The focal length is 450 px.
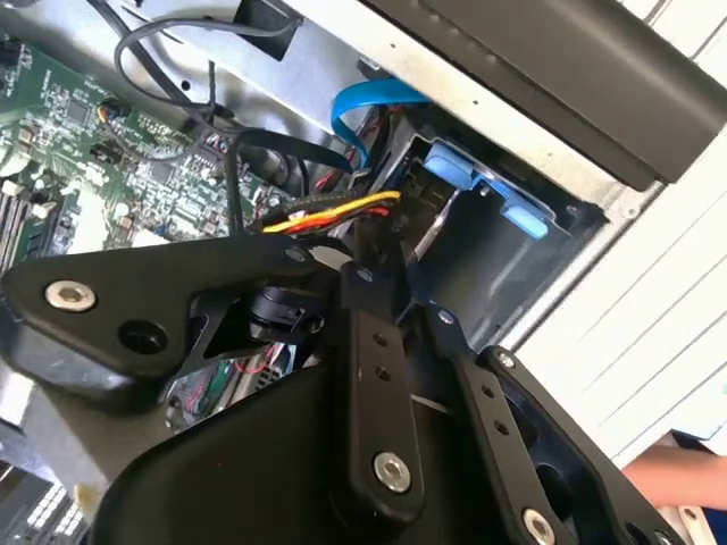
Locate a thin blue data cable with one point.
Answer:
(354,101)

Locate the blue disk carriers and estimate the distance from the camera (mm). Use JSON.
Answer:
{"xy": [451, 167], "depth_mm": 146}

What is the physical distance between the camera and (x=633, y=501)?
0.272 feet

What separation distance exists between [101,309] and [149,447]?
0.022 meters

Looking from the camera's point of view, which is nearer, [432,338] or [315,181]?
[432,338]

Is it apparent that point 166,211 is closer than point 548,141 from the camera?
No

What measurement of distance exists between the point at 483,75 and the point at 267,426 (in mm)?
108

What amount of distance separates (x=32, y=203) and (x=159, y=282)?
0.891ft

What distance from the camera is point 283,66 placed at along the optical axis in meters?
0.187

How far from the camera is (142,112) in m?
0.274

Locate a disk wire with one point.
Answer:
(335, 215)

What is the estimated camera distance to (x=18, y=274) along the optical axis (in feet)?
0.217

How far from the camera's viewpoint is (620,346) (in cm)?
36.8

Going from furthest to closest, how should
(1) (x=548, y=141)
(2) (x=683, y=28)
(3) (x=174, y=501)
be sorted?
1. (2) (x=683, y=28)
2. (1) (x=548, y=141)
3. (3) (x=174, y=501)

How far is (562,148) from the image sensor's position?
13.3 cm

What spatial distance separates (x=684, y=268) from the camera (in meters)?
0.338

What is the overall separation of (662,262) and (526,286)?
0.755ft

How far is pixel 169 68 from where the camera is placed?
270mm

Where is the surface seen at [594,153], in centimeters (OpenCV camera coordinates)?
(6.9, -3.5, 13.3)

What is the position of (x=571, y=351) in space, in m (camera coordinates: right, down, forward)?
(0.173, 0.066, 0.370)
